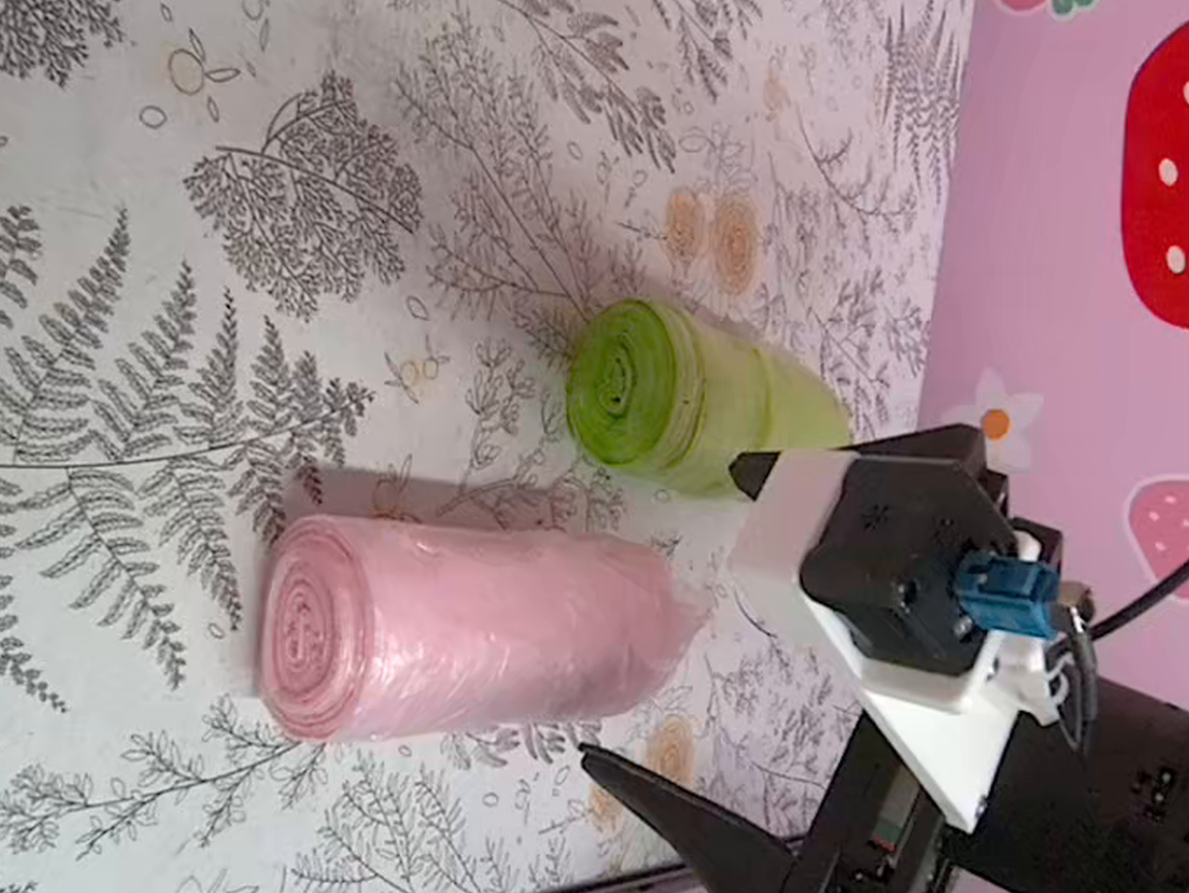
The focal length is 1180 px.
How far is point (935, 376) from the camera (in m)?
0.720
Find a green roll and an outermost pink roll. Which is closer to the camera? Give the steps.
Green roll: pixel (690, 392), depth ≈ 38.0 cm
Outermost pink roll: pixel (420, 625), depth ≈ 29.2 cm
Depths: 29.2 < 38.0
Answer: outermost pink roll
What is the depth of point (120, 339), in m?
0.261
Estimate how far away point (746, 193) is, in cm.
48.8
